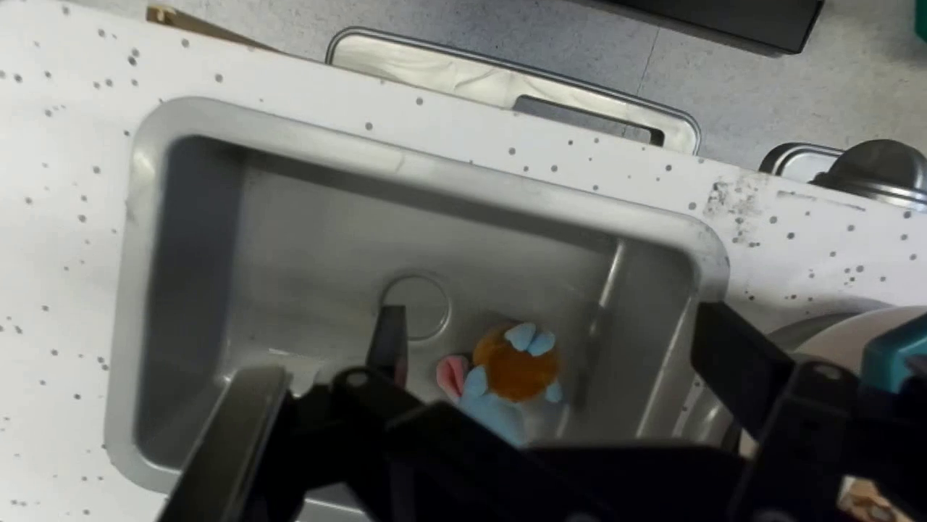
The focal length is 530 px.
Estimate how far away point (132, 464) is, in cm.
25.1
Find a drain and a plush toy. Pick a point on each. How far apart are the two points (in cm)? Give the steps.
Drain: pixel (413, 292), depth ≈ 30.7 cm
Plush toy: pixel (516, 361), depth ≈ 28.5 cm
Offset in the image plane ≈ 6.7 cm
Depth offset = 30.7 − 28.5 = 2.2 cm
Distance = √(offset in the image plane² + depth offset²) = √(6.7² + 2.2²) = 7.1 cm
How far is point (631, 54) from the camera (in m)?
0.755
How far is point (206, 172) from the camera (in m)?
0.251
